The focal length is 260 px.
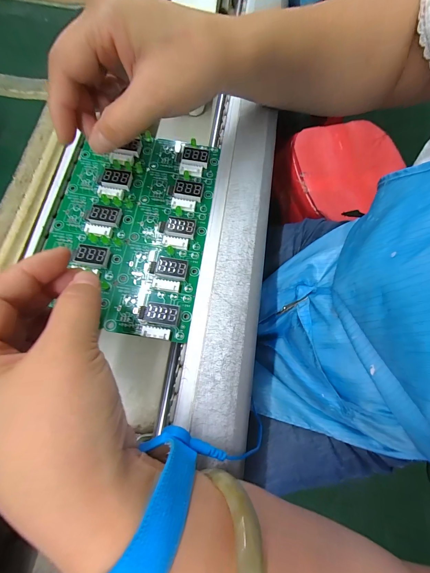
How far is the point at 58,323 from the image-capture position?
0.11 meters

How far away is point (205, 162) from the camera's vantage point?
0.23m

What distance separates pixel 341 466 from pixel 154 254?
36.2 cm

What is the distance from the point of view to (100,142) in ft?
0.59

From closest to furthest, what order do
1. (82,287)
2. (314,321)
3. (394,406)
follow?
1. (82,287)
2. (394,406)
3. (314,321)

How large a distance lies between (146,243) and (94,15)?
0.13 metres

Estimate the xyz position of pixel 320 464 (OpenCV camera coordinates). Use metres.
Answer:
(0.137, 0.231, 0.339)

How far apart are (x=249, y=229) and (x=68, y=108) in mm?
146

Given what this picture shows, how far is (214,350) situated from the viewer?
0.18 metres

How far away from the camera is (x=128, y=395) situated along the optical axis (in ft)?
0.89

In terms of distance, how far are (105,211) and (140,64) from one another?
0.334 ft

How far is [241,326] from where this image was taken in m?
0.19

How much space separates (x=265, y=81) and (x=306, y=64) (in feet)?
0.12

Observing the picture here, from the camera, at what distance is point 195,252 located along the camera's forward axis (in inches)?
8.38

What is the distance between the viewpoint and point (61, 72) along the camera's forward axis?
15.4 cm

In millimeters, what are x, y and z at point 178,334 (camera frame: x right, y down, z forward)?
(-27, 36, 193)

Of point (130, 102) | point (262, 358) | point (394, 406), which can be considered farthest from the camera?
point (262, 358)

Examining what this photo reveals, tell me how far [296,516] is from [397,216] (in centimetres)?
21.9

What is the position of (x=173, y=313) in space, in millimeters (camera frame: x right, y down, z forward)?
(-30, 20, 190)

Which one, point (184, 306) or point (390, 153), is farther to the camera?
point (390, 153)

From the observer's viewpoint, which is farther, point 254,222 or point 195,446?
point 254,222

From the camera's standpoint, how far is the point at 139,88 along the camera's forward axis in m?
0.16

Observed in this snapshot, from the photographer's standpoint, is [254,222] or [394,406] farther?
[394,406]
